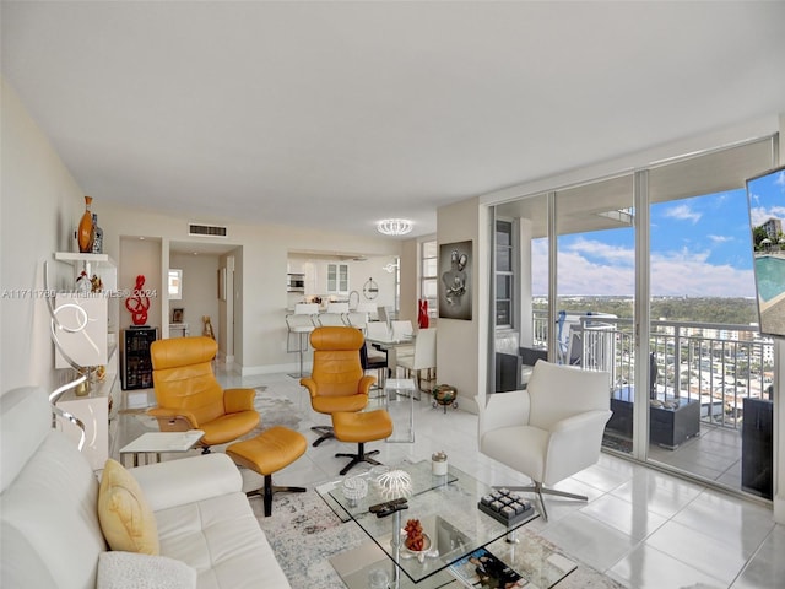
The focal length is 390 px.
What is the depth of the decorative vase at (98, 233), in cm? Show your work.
Edge pixels: (96, 213), (96, 253)
Physical span ~ 38.1 cm
Span in pixels = 253 - 213 = 40 px
Depth = focal length * physical span / span in pixels = 390 * 38.1 / 40 = 371.5 cm
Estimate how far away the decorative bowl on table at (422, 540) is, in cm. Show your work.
Edge pixels: (419, 519), (419, 562)
Physical span ~ 19.4 cm
Span in pixels = 562 - 519 = 43 px
Depth = focal length * physical span / span in pixels = 390 * 19.4 / 43 = 176.0 cm
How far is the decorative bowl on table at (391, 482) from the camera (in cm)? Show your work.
Edge pixels: (376, 483), (412, 483)
Physical span ~ 21.6 cm
Span in pixels = 412 - 376 = 36 px
Depth = focal length * physical span / span in pixels = 390 * 21.6 / 36 = 234.0 cm
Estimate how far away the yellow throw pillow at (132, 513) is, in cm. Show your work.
Edge pixels: (113, 459), (129, 552)
Physical span ~ 32.8 cm
Span in pixels = sqrt((129 - 113)**2 + (552 - 459)**2) = 94 px
Depth = focal length * physical span / span in pixels = 390 * 32.8 / 94 = 136.1 cm
